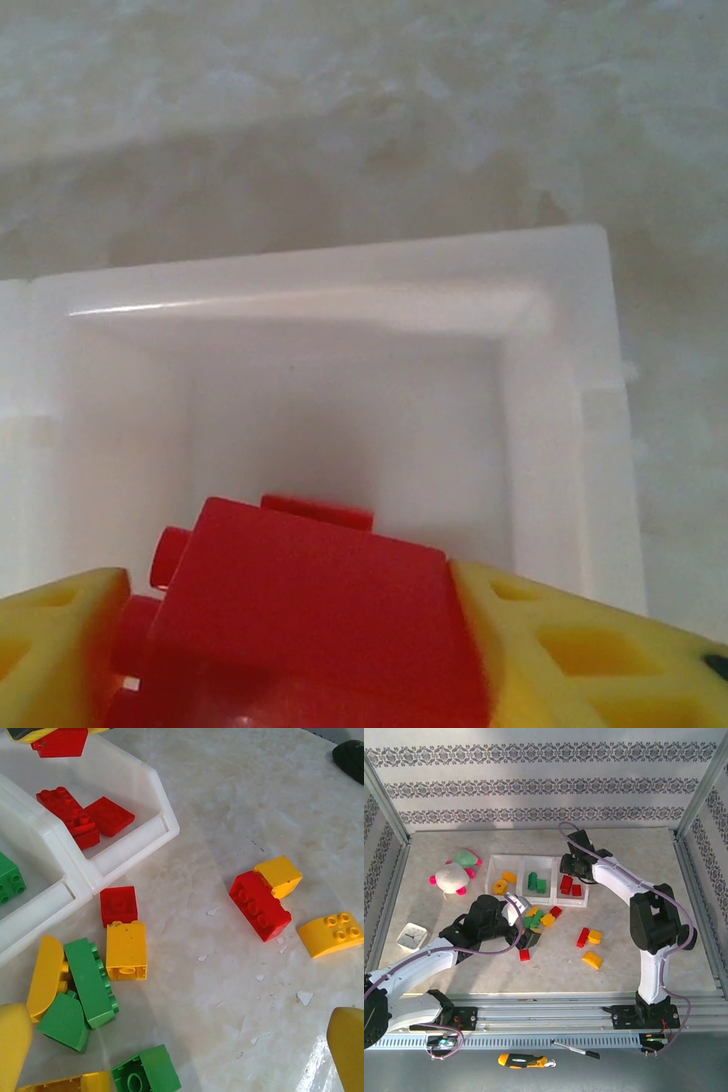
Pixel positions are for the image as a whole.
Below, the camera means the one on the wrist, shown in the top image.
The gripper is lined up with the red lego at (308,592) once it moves 0 cm right and 1 cm up.
